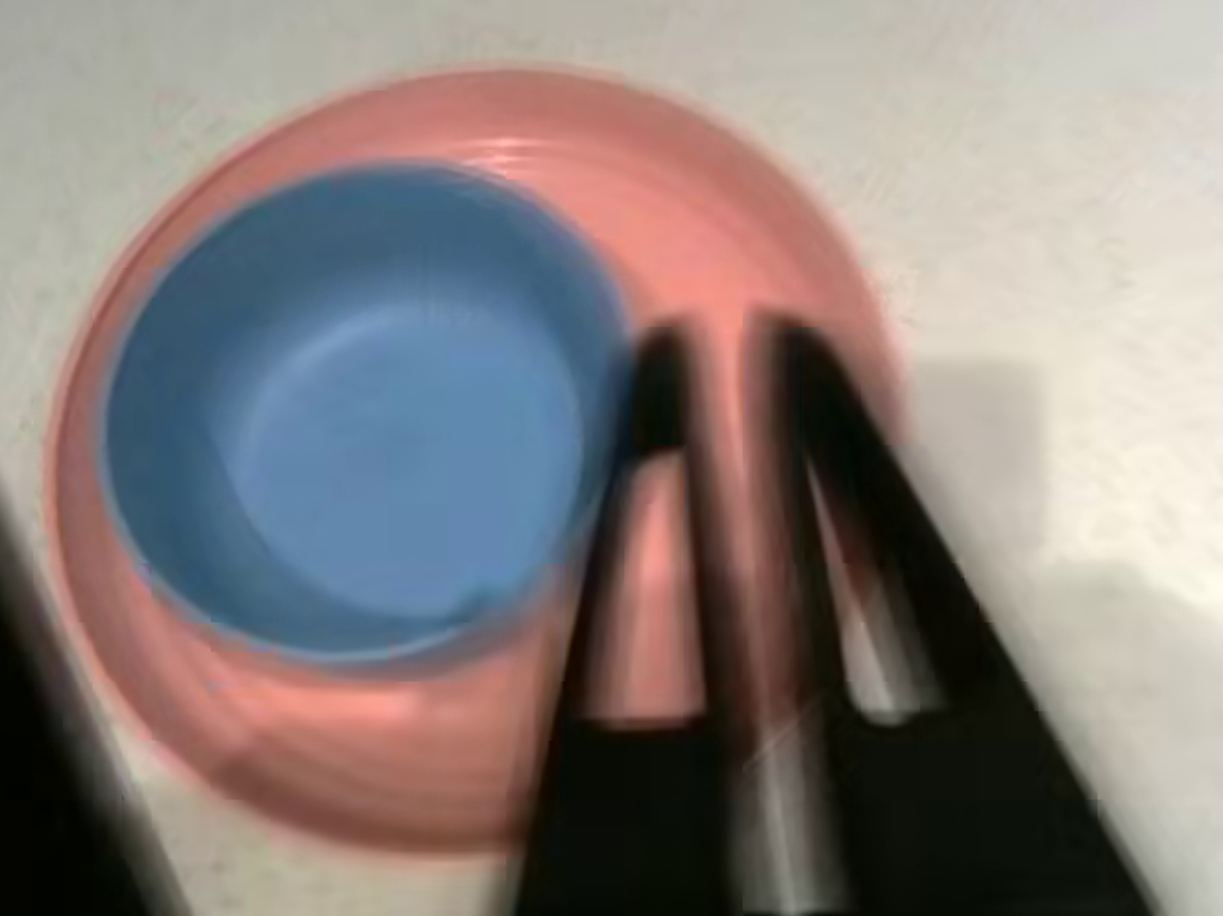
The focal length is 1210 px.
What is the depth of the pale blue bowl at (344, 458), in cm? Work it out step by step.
Physical size ≈ 12.4 cm
Edge pixels: (273, 653), (450, 169)
Apparent size = sqrt((450 - 273)^2 + (653 - 169)^2) = 515 px
Depth = focal length * physical size / apparent size = 1210 * 12.4 / 515 = 29.1 cm
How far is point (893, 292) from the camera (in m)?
0.318
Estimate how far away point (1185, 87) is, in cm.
34.1
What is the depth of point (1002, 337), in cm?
31.2
